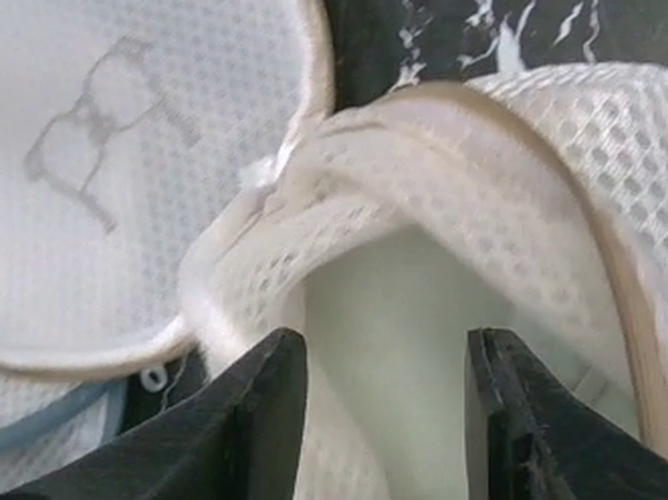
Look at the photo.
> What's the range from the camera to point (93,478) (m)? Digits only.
0.090
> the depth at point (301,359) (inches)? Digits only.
6.1
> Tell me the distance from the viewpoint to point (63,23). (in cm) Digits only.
27.3
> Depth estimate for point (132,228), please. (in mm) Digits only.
271
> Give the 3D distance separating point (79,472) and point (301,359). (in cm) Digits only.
6.4
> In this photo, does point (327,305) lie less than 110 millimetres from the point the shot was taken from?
Nope
